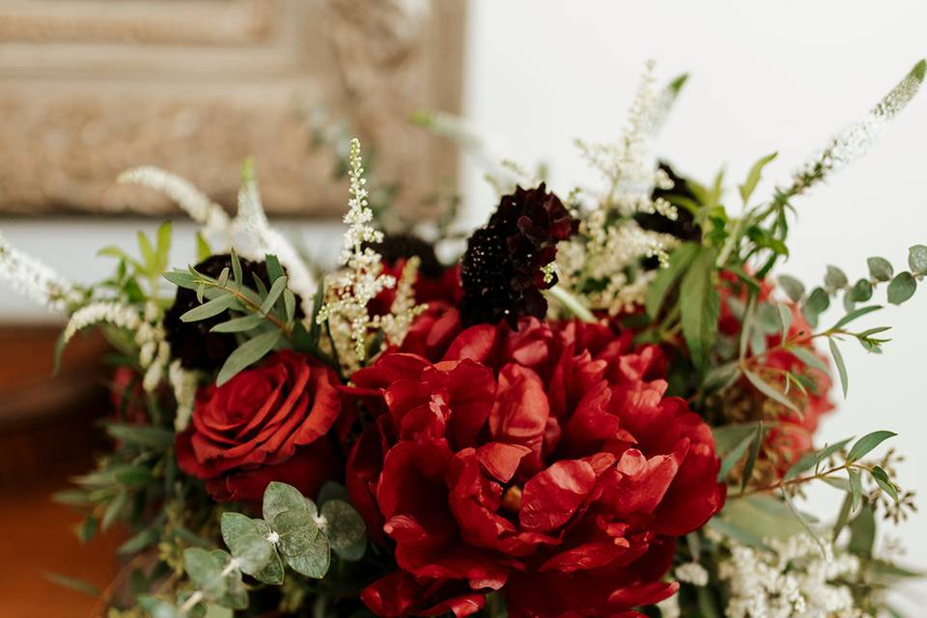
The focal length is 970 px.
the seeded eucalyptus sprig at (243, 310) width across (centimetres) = 5.4
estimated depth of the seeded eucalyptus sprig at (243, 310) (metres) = 0.390
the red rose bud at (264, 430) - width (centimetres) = 6.9
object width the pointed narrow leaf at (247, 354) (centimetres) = 0.9
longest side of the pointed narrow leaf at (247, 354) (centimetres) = 3.2
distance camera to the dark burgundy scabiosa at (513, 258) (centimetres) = 38.0
